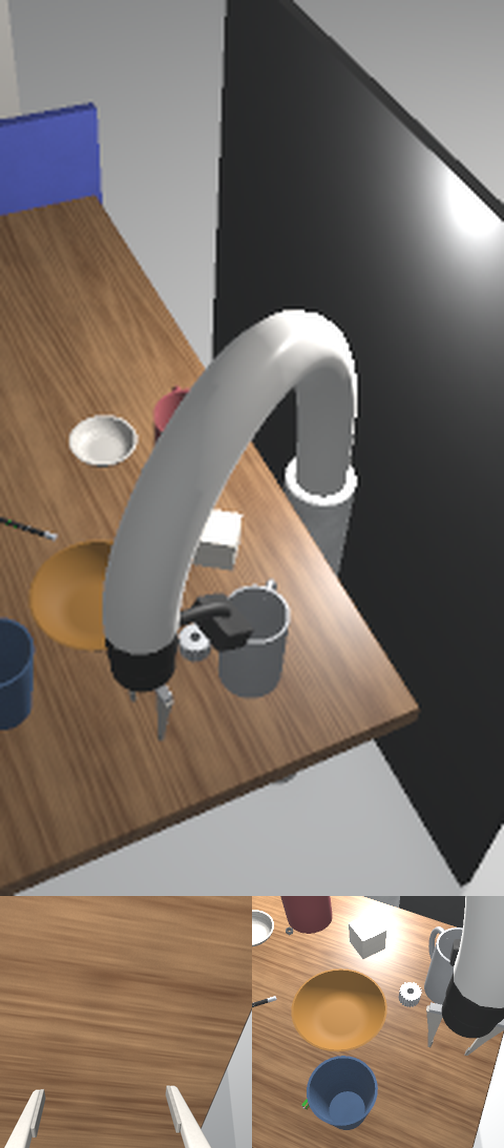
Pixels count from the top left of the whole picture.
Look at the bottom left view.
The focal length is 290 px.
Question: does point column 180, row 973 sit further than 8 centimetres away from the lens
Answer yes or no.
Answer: Yes.

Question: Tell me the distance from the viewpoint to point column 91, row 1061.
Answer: 17.4 centimetres.

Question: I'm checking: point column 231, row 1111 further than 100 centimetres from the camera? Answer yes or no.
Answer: Yes.

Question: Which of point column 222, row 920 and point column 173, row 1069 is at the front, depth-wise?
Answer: Point column 222, row 920.

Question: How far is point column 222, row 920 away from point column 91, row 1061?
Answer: 10.3 centimetres.

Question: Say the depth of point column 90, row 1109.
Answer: 19.2 centimetres.

